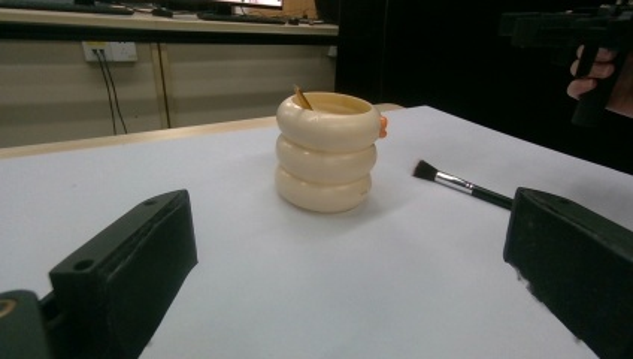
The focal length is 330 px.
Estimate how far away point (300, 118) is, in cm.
28.2
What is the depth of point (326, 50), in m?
1.881
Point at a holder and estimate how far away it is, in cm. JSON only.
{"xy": [326, 150], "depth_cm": 28.4}
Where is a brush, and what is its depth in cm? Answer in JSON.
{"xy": [465, 183], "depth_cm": 38.4}
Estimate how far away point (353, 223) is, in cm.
31.0
